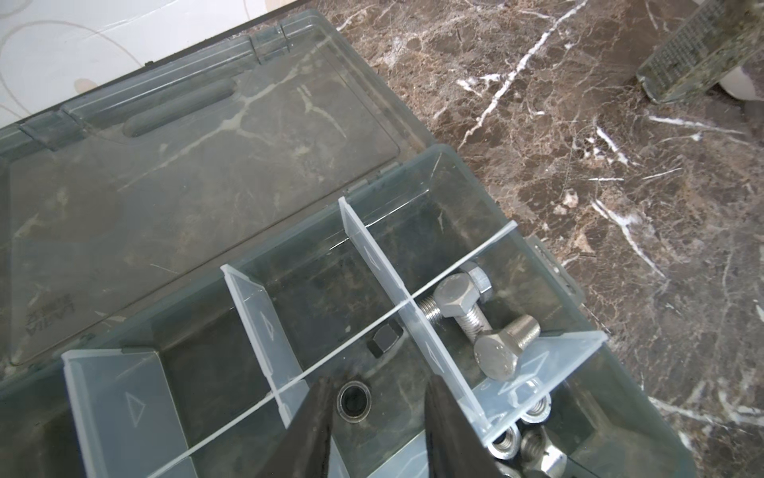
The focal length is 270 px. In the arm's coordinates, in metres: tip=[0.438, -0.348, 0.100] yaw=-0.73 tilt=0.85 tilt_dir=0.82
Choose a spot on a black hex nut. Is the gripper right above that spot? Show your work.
Black hex nut: at (384, 341)
Spot straight below the gripper: (374, 375)
Error right in the image ≈ 0.005 m
Error up in the image ≈ 0.018 m
Image right, in the arm's axes = (cos(yaw), sin(yaw)) = (cos(-0.73), sin(-0.73)) = (0.745, -0.667)
Image up, in the arm's axes = (-sin(yaw), cos(yaw)) = (0.667, 0.745)
Move = error right × image right + error up × image up = 0.005 × (0.745, -0.667) + 0.018 × (0.667, 0.745) = (0.016, 0.010) m
New position = tip + move = (0.438, -0.348) + (0.016, 0.010) = (0.454, -0.338) m
Distance to move = √(0.016² + 0.010²) = 0.019 m
Lined up (within 0.02 m)? 0.019 < 0.02, so yes
